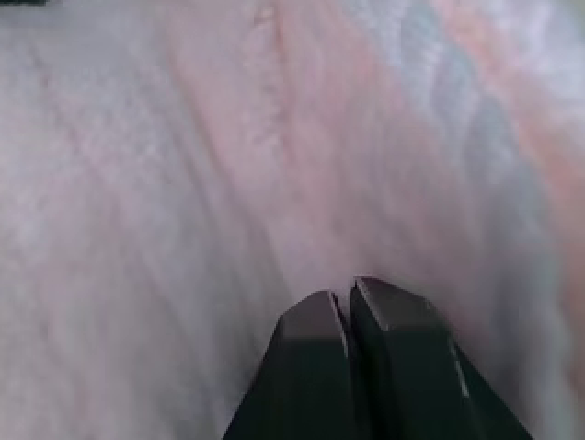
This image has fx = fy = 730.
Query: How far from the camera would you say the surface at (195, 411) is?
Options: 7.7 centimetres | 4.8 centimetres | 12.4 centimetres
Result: 7.7 centimetres
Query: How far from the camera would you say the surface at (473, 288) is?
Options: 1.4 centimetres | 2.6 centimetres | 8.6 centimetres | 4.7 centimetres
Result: 8.6 centimetres
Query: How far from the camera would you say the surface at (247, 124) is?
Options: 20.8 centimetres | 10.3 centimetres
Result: 10.3 centimetres
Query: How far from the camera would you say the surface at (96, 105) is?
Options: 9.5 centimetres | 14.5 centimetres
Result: 9.5 centimetres
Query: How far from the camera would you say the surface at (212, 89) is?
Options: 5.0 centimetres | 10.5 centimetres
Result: 10.5 centimetres
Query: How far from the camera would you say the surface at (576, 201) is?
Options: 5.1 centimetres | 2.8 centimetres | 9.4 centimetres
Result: 9.4 centimetres
